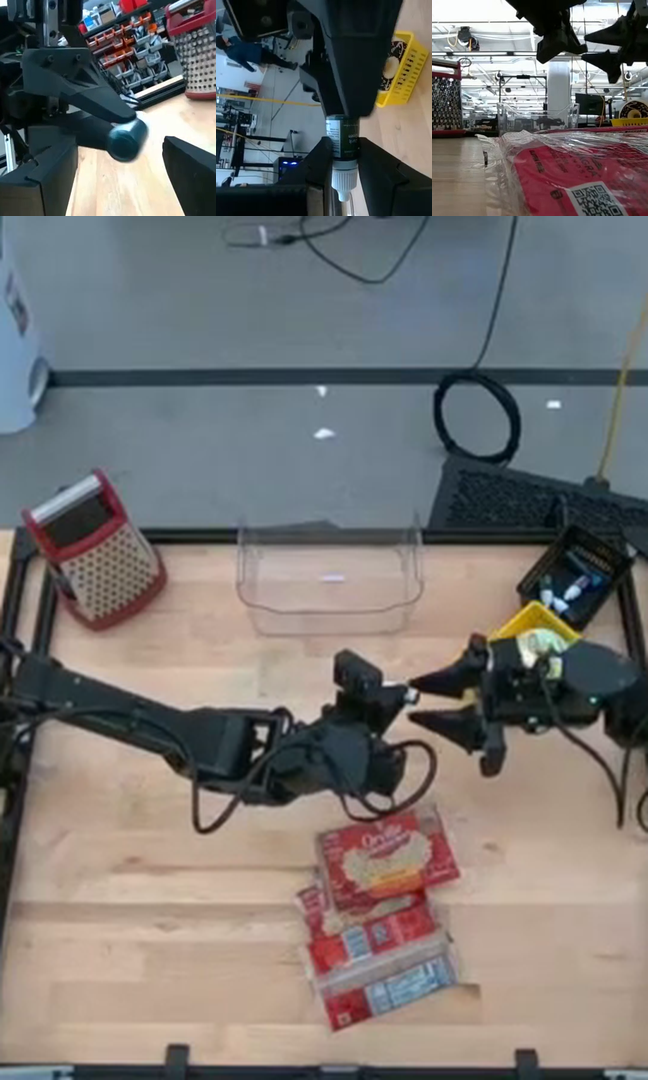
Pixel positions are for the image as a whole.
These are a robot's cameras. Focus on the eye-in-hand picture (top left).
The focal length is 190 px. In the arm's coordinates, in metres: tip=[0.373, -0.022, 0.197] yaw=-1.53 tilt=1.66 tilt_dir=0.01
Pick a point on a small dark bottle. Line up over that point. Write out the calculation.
Small dark bottle: pixel (117, 139)
Going straight down, the gripper lands at: (119, 142)
Gap right in the image: about 0.000 m
Gap up in the image: about -0.005 m
Image right, in the arm's axes = (cos(yaw), sin(yaw)) = (cos(-1.53), sin(-1.53)) = (0.041, -0.999)
Image up, in the arm's axes = (-sin(yaw), cos(yaw)) = (0.999, 0.041)
Move = gap right * image right + gap up * image up = 0.000 * (0.041, -0.999) + (-0.005) * (0.999, 0.041) = (-0.005, 0.000) m
New position = tip + move = (0.373, -0.022) + (-0.005, 0.000) = (0.368, -0.022) m
Length of the move = sqrt((-0.005)^2 + 0.000^2) = 0.005 m
Already lined up (within 0.02 m)? 0.005 < 0.02, so yes
